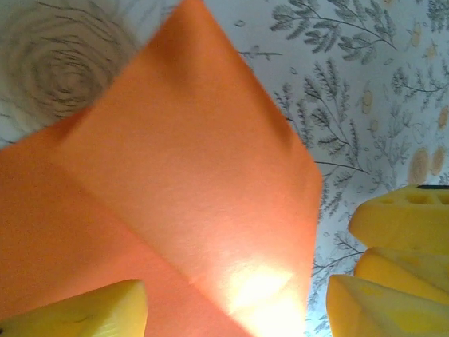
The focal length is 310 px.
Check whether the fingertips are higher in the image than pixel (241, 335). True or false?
True.
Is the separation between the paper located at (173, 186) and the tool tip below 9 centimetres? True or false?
True.
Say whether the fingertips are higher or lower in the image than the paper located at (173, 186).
Lower.
